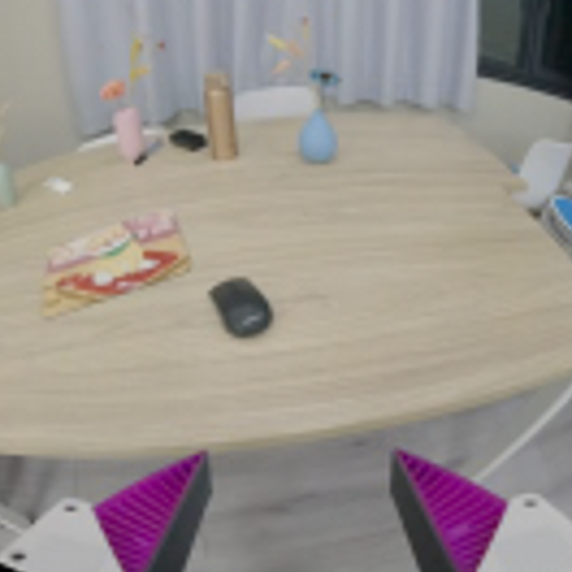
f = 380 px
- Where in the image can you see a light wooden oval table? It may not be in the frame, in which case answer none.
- [383, 331]
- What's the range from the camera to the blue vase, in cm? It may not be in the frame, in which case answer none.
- 78.4 cm.
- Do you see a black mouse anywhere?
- Yep.
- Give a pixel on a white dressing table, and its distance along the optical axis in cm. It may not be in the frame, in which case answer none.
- none
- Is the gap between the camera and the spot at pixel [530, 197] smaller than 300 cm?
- Yep.
